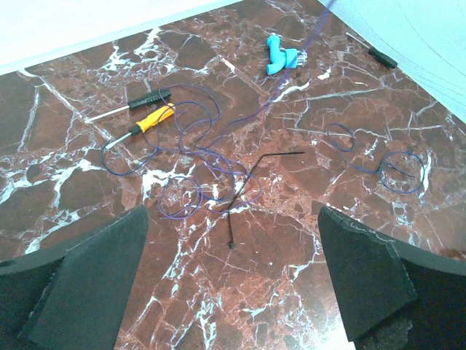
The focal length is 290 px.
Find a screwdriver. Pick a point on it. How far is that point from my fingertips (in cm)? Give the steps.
Where the fingertips would meet: pixel (221, 210), depth ≈ 15.0 cm
Screwdriver: pixel (164, 112), depth ≈ 46.1 cm
Ahead = object depth - fingertip depth = 46.1 - 15.0 = 31.1 cm
Right of the fingertips ≈ -10.7 cm
Down from the fingertips ≈ -12.0 cm
Total distance = √(ahead² + right² + down²) = √(31.1² + (-10.7)² + (-12.0)²) = 35.0 cm
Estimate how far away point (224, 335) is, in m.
0.347
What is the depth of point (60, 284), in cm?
7.5
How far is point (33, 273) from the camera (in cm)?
6.6
